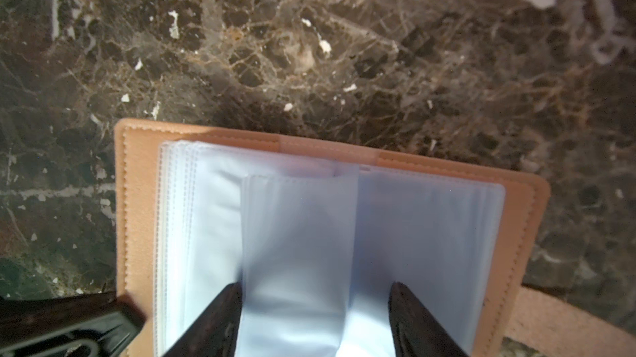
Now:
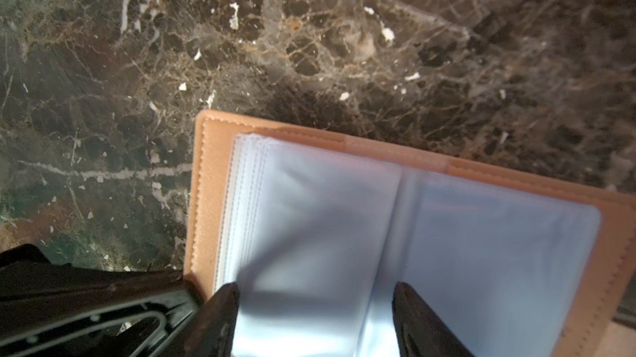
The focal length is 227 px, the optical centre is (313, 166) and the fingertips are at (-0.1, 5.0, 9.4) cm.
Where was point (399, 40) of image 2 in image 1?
[335, 52]
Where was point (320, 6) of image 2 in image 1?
[260, 17]
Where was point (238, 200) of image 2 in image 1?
[173, 210]
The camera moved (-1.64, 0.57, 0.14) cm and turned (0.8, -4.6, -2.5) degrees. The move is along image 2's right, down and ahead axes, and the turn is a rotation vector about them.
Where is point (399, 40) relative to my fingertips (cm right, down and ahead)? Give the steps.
In image 1: (335, 52)
Lens distortion: small
With the camera's turn undone = (335, 52) rotated by (-0.8, 4.6, 2.5) degrees = (358, 56)
Disparity in x = 358 - 399 = -41 px
Pixels from centre = 358 - 313 = 45 px
Depth = (focal length · move right - pixels from centre · move ahead) / disparity = (227 · (-1.64) - 45 · 0.14) / (-41) = (-372.28 - 6.3) / (-41) = -378.58 / (-41) = 9.2 cm
Right of the camera ≈ 3.5 cm
Down from the camera ≈ -4.8 cm
Offset = (right, down, depth) - fingertips = (3.5, -4.8, 9.2) - (-0.1, 5.0, 9.4) = (3.6, -9.8, -0.2) cm
Between the fingers? no
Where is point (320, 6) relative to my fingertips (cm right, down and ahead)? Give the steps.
In image 1: (260, 17)
Lens distortion: small
With the camera's turn undone = (260, 17) rotated by (-0.8, 4.6, 2.5) degrees = (286, 22)
Disparity in x = 286 - 320 = -34 px
Pixels from centre = 286 - 313 = -27 px
Depth = (focal length · move right - pixels from centre · move ahead) / disparity = (227 · (-1.64) - (-27) · 0.14) / (-34) = (-372.28 - (-3.78)) / (-34) = -368.5 / (-34) = 10.8 cm
Right of the camera ≈ 0.3 cm
Down from the camera ≈ -7.2 cm
Offset = (right, down, depth) - fingertips = (0.3, -7.2, 10.8) - (-0.1, 5.0, 9.4) = (0.4, -12.2, 1.4) cm
Between the fingers? no
